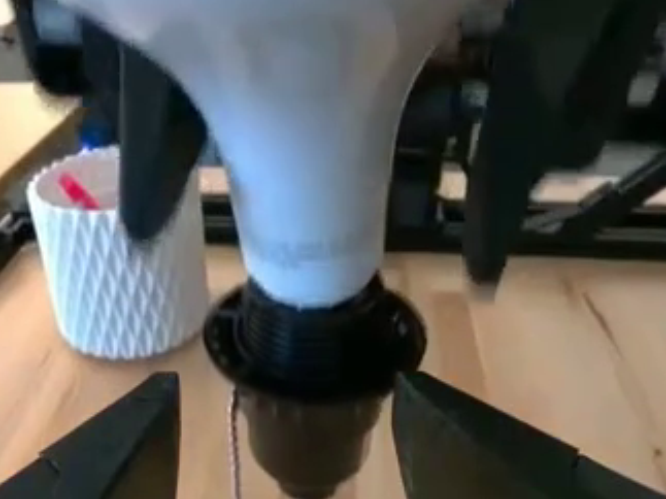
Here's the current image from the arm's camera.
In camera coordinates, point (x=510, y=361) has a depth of 48.3 centimeters.
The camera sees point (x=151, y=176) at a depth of 13.4 centimeters.
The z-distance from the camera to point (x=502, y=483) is 7.4 centimeters.
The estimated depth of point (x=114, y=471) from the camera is 6.5 centimeters.
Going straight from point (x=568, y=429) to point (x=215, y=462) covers 21.8 centimeters.
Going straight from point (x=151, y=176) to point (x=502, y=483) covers 9.1 centimeters.
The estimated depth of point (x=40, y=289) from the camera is 54.7 centimeters.
